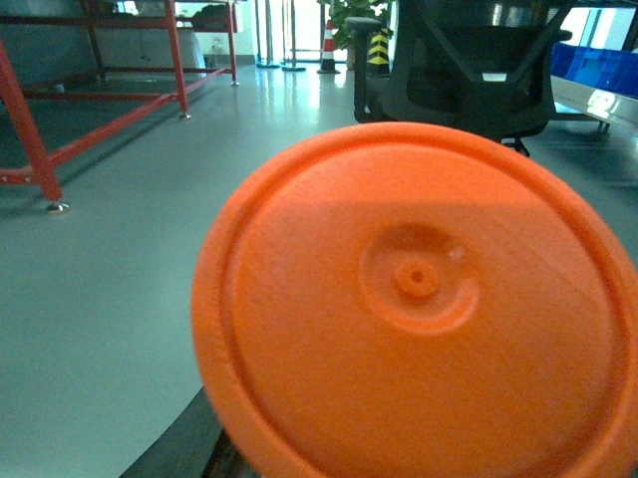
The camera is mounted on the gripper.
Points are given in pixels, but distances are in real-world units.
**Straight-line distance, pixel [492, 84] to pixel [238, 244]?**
approximately 104.0cm

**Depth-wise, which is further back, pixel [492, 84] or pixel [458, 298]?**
pixel [492, 84]

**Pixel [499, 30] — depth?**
approximately 96.2cm

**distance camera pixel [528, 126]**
approximately 107.0cm

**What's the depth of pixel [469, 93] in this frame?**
approximately 95.9cm

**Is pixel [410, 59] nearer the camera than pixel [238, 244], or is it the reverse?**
pixel [238, 244]

